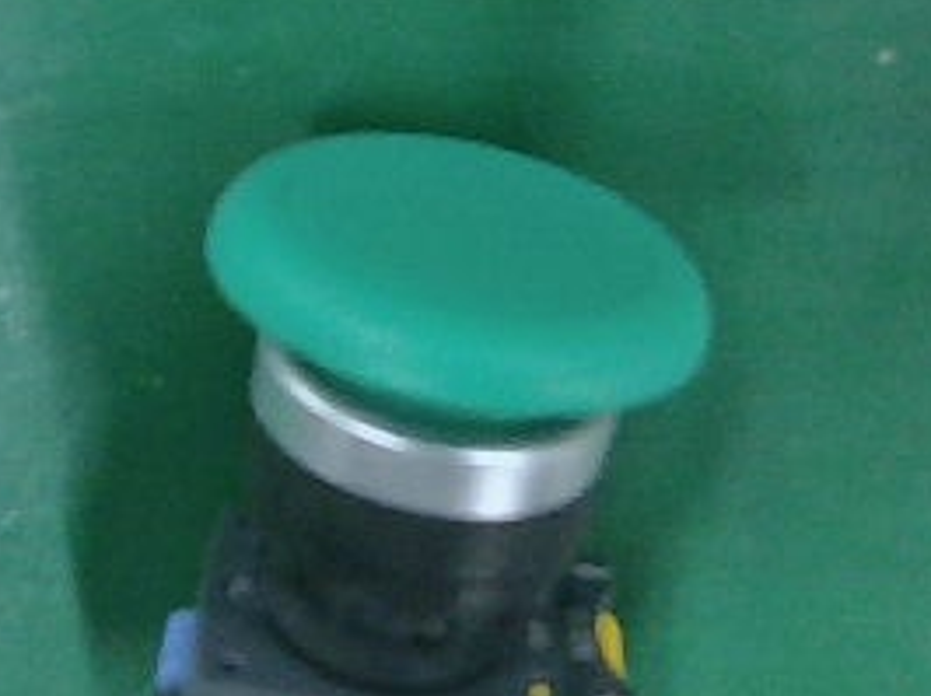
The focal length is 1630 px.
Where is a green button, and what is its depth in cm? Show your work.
Position in the image: (446, 274)
Endpoints: (213, 227), (709, 333)
Span in the image = √((709 − 213)² + (333 − 227)²) = 507 px
Physical span ≈ 4.2 cm
Depth = focal length × physical span / span in the image = 1630 × 4.2 / 507 = 13.5 cm
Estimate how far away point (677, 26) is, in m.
0.137
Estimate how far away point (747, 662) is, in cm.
15.8
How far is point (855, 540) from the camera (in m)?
0.153
